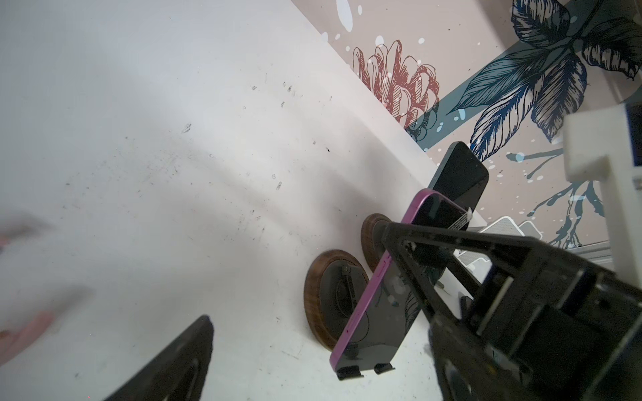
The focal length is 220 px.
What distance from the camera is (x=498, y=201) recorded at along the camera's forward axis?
671 mm

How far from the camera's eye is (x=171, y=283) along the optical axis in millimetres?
156

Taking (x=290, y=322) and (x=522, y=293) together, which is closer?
(x=522, y=293)

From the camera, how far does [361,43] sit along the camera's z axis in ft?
1.611

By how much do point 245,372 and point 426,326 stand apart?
0.256 m

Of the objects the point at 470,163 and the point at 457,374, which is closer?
the point at 457,374

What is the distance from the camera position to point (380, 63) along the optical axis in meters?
0.508

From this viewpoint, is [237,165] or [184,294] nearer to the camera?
[184,294]

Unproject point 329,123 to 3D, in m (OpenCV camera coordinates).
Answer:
(0.015, -0.107, 0.357)

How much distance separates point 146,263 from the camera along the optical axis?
0.152m

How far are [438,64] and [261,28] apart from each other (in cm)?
37.4

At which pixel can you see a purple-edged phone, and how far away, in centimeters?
(379,312), 17.3 centimeters

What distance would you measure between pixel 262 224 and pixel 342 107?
26.9 cm

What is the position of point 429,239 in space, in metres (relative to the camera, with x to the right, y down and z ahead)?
(0.063, 0.023, 0.130)

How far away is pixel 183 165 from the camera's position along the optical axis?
0.192 m

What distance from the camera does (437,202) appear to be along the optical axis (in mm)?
158

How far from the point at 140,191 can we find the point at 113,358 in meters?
0.098

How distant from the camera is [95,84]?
17.4cm
